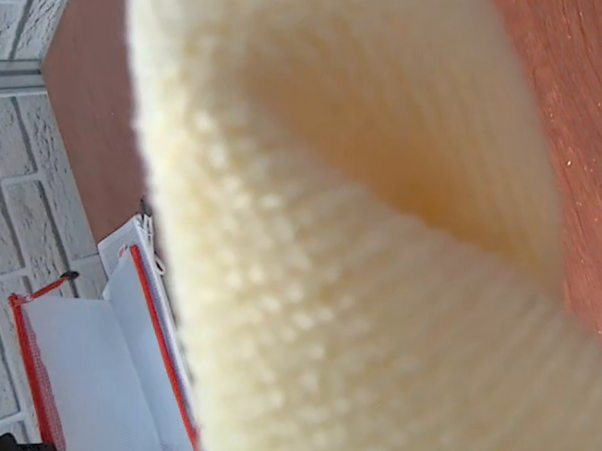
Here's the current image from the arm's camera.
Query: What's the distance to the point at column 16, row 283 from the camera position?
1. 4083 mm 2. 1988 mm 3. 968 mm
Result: 3
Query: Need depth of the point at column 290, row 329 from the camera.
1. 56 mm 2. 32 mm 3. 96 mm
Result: 1
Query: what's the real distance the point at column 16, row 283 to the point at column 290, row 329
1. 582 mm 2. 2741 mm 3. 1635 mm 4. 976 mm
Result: 4
